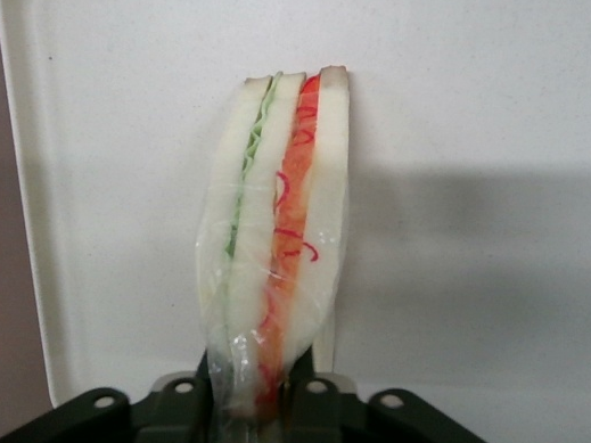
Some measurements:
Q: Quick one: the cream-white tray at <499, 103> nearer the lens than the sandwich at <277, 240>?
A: nope
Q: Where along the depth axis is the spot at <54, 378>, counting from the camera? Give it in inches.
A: around 10.1 inches
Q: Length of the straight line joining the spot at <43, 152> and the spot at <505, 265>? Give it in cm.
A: around 23.3 centimetres
